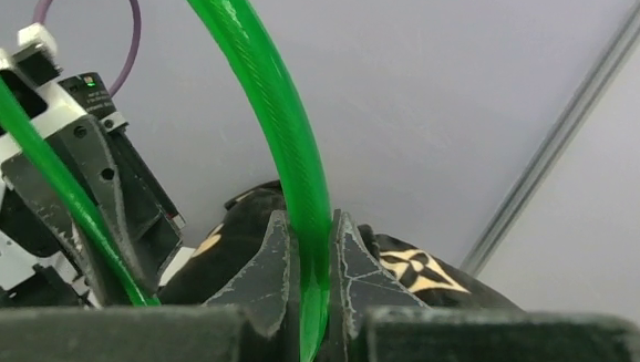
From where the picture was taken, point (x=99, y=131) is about 11.4 in away.
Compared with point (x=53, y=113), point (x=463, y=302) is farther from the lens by 13.5 in.
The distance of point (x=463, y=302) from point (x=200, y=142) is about 18.5 in.
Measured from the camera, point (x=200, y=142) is 30.8 in away.
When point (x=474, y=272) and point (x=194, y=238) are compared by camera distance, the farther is point (x=474, y=272).
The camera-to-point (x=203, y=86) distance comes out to 28.9 in.
